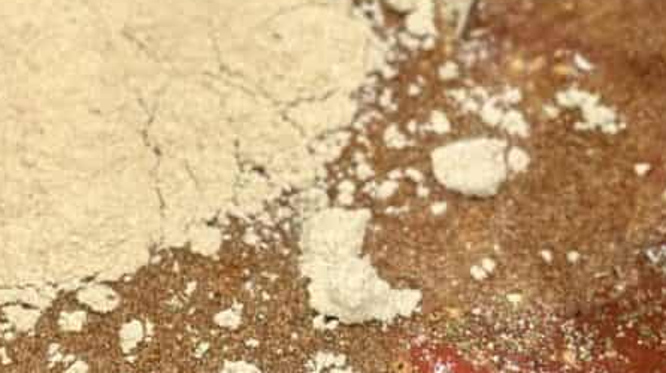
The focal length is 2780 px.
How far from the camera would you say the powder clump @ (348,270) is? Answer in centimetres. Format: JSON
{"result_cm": 54.5}

